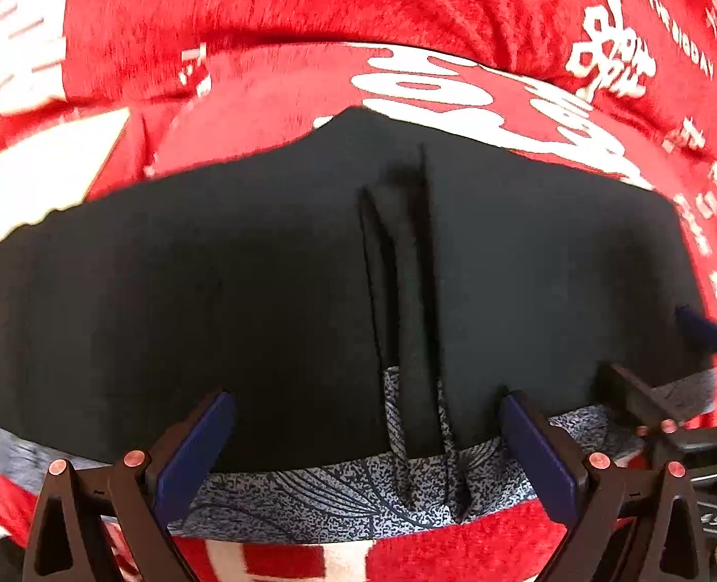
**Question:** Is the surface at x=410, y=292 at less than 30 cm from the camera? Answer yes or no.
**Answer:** yes

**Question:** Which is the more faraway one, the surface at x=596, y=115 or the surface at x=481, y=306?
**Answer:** the surface at x=596, y=115

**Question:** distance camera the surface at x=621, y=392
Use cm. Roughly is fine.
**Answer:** 9 cm

